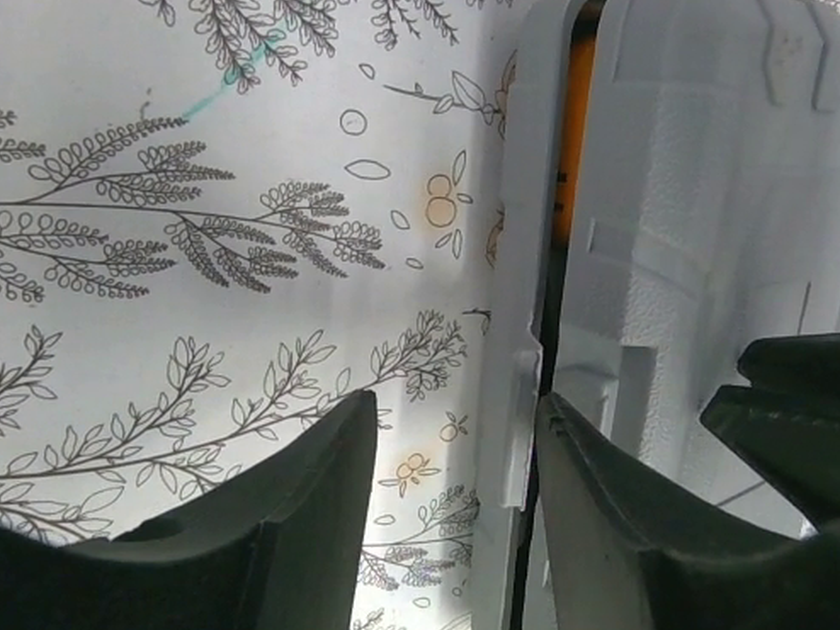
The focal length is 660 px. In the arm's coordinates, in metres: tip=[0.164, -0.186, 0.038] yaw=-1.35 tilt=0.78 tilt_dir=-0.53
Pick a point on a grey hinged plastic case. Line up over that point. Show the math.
Grey hinged plastic case: at (747, 121)
Going straight down, the gripper lands at: (389, 364)
Offset right in the image ≈ 0.058 m
Offset up in the image ≈ 0.062 m
Image right, in the arm's axes = (cos(yaw), sin(yaw)) = (cos(-1.35), sin(-1.35)) = (0.219, -0.976)
Image up, in the arm's axes = (-sin(yaw), cos(yaw)) = (0.976, 0.219)
Move = offset right × image right + offset up × image up = 0.058 × (0.219, -0.976) + 0.062 × (0.976, 0.219) = (0.073, -0.043) m
Goal = tip + move = (0.164, -0.186) + (0.073, -0.043) = (0.237, -0.229) m
Length of the move = √(0.073² + (-0.043)²) = 0.085 m
Already lined up (within 0.02 m)? 0.085 ≥ 0.02, so no
